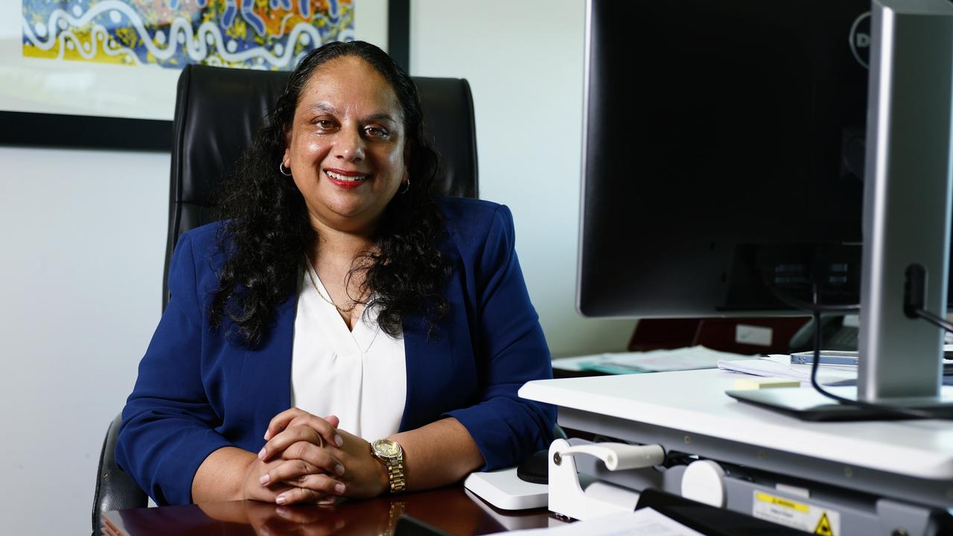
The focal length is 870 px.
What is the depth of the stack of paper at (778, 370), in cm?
100.2
